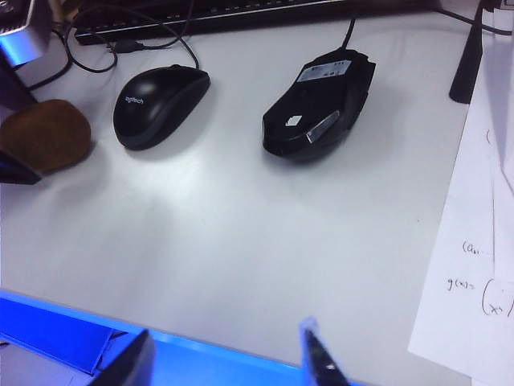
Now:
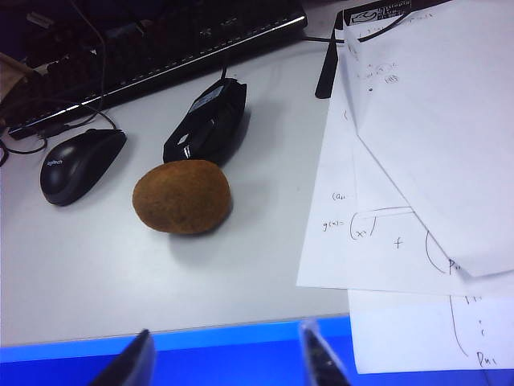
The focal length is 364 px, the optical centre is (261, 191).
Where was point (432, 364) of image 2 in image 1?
out of view
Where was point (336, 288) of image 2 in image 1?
[457, 371]
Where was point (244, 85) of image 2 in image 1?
[373, 65]
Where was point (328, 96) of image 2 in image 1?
[467, 102]
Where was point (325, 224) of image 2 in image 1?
[450, 281]
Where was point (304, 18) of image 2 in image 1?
out of view
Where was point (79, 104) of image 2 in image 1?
[159, 24]
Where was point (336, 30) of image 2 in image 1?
[485, 12]
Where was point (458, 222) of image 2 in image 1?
out of view
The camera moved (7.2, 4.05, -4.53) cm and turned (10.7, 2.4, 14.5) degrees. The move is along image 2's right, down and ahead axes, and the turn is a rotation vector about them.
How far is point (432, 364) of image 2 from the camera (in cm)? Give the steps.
In image 1: out of view, so can't triangulate
Estimated depth: about 17.6 cm
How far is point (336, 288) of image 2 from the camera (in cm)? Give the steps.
In image 1: (457, 371)
Lens distortion: small
With the camera's turn undone = (457, 371) rotated by (-10.7, -2.4, -14.5) degrees = (507, 398)
Disparity in x = 507 - 336 = 171 px
Pixels from centre = 507 - 261 = 246 px
Depth = (focal length * move right - pixels from centre * move ahead) / disparity = (364 * 7.2 - 246 * (-4.53)) / 171 = (2620.8 - (-1114.38)) / 171 = 3735.18 / 171 = 21.8 cm
